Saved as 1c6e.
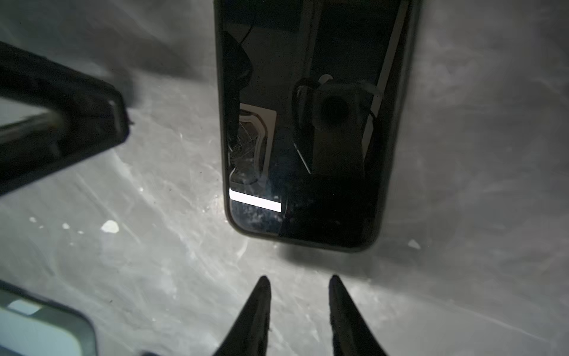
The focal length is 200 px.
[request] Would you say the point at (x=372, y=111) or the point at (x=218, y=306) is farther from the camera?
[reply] The point at (x=218, y=306).
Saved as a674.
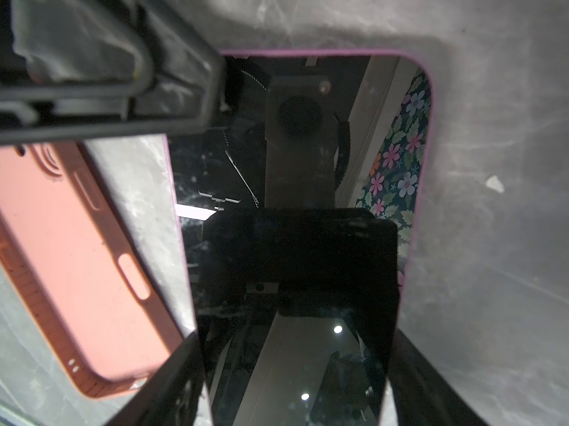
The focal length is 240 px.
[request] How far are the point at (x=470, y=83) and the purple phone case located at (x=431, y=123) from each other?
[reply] Approx. 0.015 meters.
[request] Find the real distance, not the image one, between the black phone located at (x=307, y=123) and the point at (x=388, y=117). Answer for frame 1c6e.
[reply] Approx. 0.034 meters.
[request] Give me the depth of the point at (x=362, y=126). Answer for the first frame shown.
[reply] Approx. 0.086 meters.
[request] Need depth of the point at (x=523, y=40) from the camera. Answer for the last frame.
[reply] Approx. 0.066 meters.
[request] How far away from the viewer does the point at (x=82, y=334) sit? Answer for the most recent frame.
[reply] Approx. 0.143 meters.
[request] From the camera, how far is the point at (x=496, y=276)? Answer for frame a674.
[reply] Approx. 0.083 meters.
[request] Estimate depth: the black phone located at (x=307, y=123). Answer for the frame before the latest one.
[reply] Approx. 0.089 meters.
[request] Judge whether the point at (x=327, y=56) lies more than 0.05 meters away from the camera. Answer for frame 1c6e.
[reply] Yes.
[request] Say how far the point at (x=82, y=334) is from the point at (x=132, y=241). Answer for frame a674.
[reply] Approx. 0.073 meters.
